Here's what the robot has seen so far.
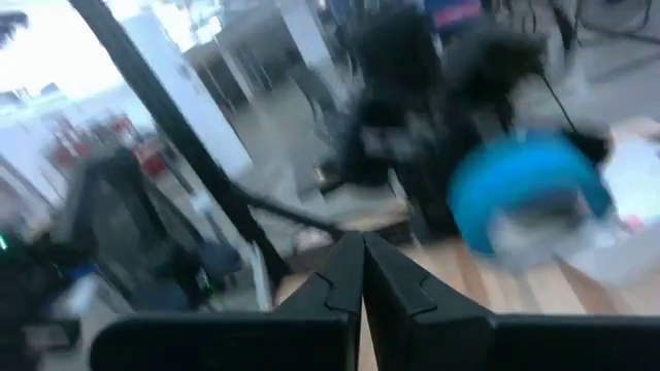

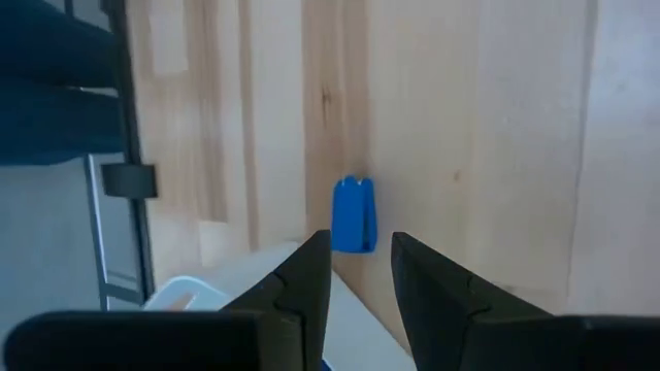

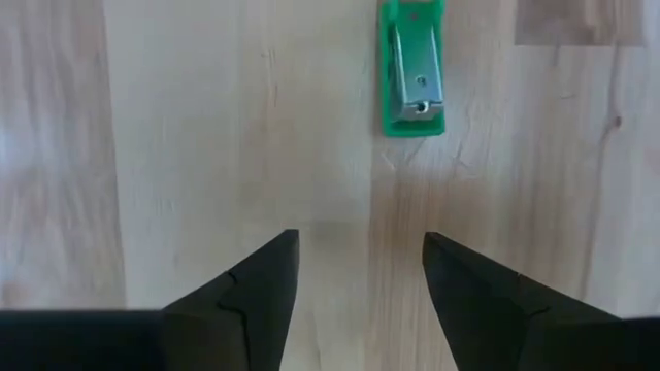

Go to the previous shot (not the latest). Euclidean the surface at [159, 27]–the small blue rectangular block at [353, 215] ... 0.19 m
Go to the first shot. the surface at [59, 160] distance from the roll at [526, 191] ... 4.01 m
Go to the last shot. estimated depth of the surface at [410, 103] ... 0.09 m
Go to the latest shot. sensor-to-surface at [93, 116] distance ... 0.11 m
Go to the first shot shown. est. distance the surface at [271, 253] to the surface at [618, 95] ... 2.68 m
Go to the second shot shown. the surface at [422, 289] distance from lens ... 0.08 m
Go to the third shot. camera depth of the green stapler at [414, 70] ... 0.09 m
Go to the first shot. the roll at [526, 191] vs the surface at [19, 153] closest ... The roll at [526, 191]
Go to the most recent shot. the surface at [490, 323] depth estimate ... 0.07 m
